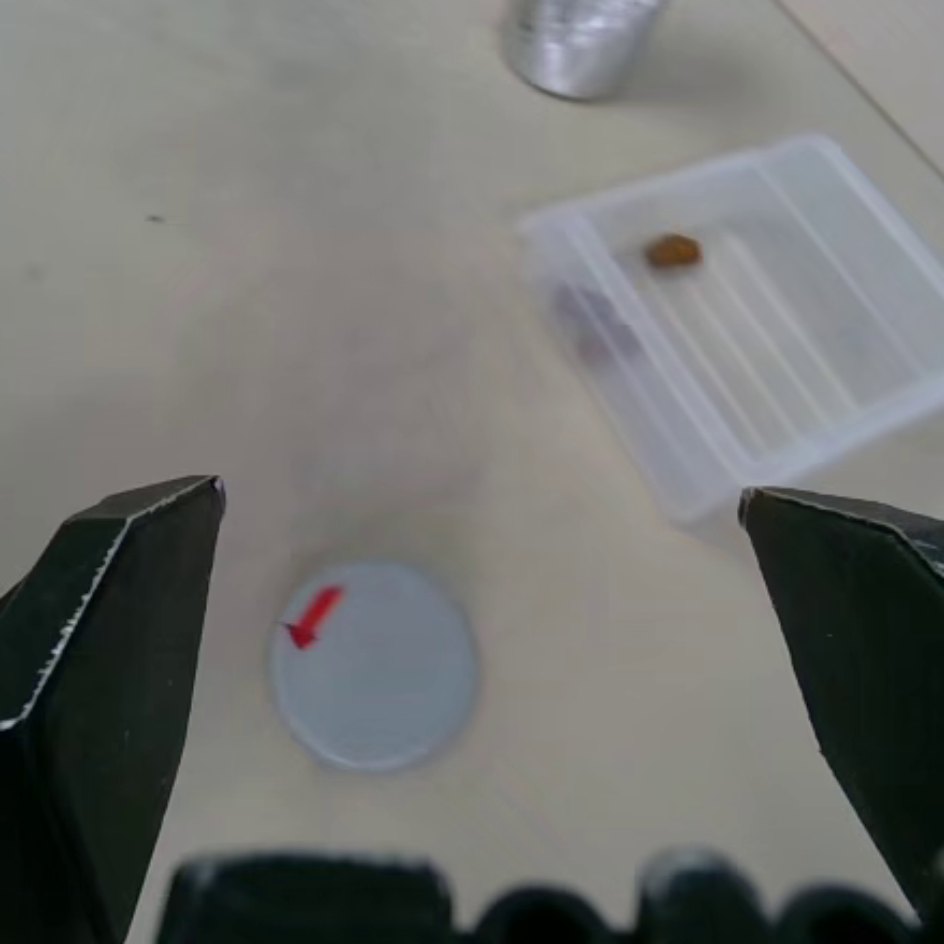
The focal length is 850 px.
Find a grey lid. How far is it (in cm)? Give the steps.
Location: (373, 652)
Edge pixels: (374, 562), (374, 768)
Size in pixels = 768 - 562 = 206 px
Actual size ~ 5.1 cm
Depth = focal length * actual size / size in pixels = 850 * 5.1 / 206 = 21.0 cm
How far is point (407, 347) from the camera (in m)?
0.260
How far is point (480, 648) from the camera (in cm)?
22.0
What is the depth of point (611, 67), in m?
0.316
